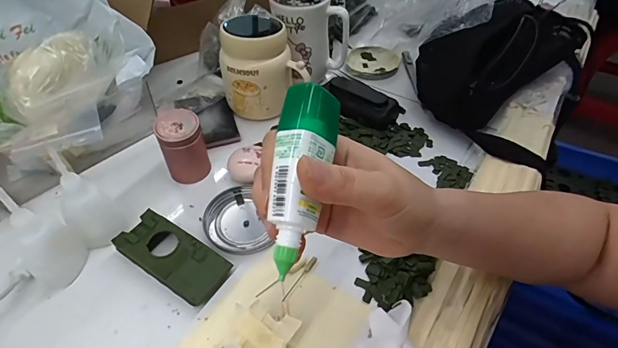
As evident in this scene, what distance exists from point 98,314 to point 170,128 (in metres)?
0.18

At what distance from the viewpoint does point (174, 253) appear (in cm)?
34.5

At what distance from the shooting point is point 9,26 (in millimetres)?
411

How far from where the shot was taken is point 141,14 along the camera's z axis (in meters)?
0.47

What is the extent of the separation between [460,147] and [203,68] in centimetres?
37.2

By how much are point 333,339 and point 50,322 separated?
0.769 ft

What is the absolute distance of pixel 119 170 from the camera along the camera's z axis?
461 millimetres

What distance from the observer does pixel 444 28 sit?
1.537 ft

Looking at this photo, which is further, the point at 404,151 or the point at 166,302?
the point at 404,151

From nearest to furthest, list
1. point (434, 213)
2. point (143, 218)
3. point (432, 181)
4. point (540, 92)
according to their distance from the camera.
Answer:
1. point (434, 213)
2. point (143, 218)
3. point (432, 181)
4. point (540, 92)

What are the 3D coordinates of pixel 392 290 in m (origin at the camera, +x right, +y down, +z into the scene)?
(0.072, 0.100, 0.332)

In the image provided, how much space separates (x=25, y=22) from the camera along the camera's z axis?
421mm

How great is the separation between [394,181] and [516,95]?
39.5cm

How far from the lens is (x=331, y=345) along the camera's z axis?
305 mm

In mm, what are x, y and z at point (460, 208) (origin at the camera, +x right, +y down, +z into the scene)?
(101, 23, 258)

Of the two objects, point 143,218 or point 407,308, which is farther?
point 143,218

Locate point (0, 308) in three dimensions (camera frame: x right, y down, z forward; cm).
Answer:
(-26.0, 11.3, 32.5)

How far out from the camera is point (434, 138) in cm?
46.9

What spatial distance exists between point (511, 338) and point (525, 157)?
49.9 centimetres

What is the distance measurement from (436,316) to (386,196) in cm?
17.1

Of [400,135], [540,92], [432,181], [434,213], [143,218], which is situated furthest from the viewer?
[540,92]

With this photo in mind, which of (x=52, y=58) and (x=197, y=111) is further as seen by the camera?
(x=197, y=111)

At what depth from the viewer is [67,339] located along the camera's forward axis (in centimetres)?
31.1
